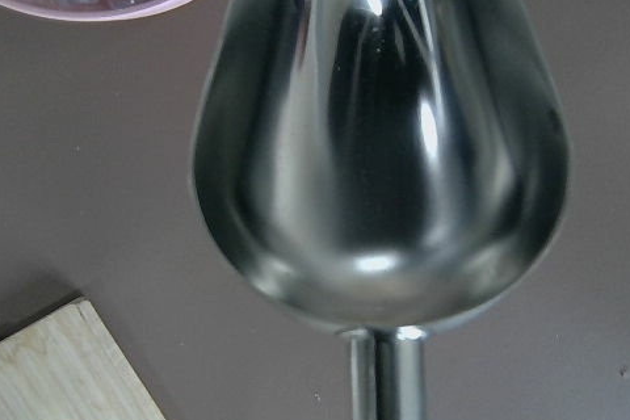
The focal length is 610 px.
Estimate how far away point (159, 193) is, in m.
0.37
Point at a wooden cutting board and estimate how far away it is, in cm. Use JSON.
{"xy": [53, 398], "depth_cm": 36.9}
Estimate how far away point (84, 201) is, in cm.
36.8
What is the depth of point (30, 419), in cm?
37.1
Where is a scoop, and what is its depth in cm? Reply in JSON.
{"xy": [379, 164], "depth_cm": 11.8}
